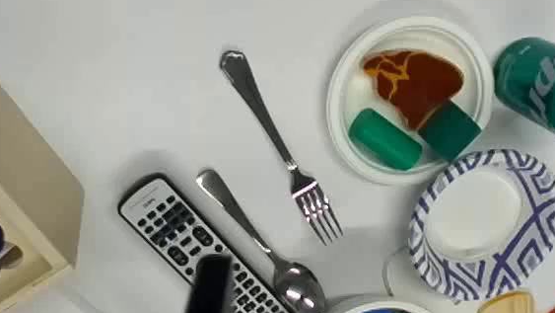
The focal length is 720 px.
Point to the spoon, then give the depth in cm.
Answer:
(290,274), 65.9 cm

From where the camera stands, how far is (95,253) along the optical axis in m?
0.63

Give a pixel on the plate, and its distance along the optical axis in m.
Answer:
[339,101], 0.617 m

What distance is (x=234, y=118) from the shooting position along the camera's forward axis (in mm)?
616

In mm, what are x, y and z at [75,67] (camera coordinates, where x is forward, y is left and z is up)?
(574, 158, 69)

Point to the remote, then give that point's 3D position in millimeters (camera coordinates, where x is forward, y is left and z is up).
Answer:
[175, 228], at (615, 86, -62)

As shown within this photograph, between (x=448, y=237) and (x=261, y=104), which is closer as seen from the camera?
(x=261, y=104)

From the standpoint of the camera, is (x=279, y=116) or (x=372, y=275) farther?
(x=372, y=275)

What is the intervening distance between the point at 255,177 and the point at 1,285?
0.24 meters

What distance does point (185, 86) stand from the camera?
597 millimetres

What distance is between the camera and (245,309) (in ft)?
2.16

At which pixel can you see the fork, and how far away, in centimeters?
[306,192], 65.0 centimeters

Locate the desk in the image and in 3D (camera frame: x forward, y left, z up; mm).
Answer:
(77, 10), at (560, 152, 110)

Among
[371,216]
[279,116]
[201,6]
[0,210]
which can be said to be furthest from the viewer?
[371,216]

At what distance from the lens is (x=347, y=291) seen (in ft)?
2.29

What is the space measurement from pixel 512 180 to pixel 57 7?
0.43 meters

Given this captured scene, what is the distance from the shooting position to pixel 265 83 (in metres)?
0.61

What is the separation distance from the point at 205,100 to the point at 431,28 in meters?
0.20

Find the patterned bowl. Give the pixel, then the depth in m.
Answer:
(533, 184), 0.680 m

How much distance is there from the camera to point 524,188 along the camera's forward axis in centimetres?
68.2

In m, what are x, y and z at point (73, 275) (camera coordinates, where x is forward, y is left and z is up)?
(0.634, 0.179, -0.105)

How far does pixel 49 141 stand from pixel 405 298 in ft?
1.21

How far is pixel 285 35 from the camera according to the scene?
0.60m
